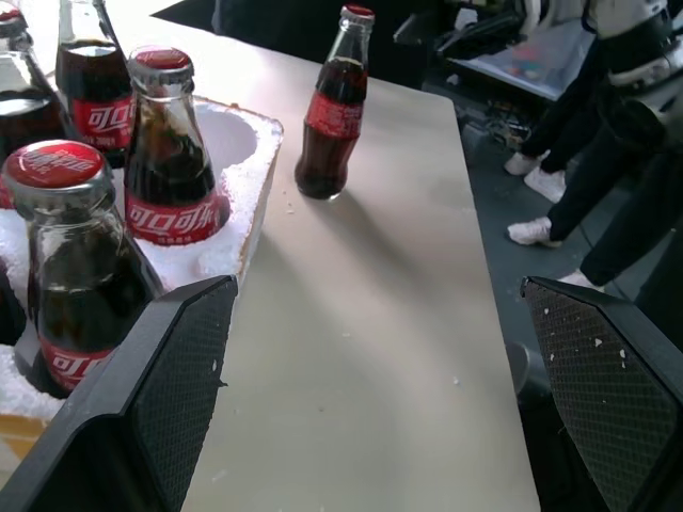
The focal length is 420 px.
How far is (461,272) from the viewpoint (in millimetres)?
411

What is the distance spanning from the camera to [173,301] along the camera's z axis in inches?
3.11

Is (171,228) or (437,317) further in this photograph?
(437,317)

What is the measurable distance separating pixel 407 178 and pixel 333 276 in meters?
0.200

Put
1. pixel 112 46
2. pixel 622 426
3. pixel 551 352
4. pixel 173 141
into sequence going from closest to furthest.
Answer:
1. pixel 622 426
2. pixel 551 352
3. pixel 173 141
4. pixel 112 46

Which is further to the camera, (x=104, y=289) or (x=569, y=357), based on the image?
(x=104, y=289)

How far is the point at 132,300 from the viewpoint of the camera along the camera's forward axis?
0.539 ft

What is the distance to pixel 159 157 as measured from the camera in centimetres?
20.5

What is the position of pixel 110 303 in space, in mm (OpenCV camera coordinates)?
(-86, 17, 155)

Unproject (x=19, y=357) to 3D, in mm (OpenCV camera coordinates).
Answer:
(-128, 40, 165)

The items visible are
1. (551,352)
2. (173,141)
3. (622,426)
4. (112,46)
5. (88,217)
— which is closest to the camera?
(622,426)

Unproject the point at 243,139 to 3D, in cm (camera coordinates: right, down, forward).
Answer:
(-7.3, -9.0, 31.5)

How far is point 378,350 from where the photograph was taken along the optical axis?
32.3cm

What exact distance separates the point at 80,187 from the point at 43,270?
3.5 centimetres

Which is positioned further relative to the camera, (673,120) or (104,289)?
(673,120)

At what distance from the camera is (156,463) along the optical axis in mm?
62

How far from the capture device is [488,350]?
1.150 feet

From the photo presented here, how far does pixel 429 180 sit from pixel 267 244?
24.1cm

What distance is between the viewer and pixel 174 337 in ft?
0.229

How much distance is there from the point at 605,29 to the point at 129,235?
42.9 centimetres

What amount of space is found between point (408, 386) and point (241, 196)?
0.179 metres

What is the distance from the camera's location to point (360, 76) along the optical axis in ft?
1.192

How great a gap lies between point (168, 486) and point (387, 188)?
1.449 feet
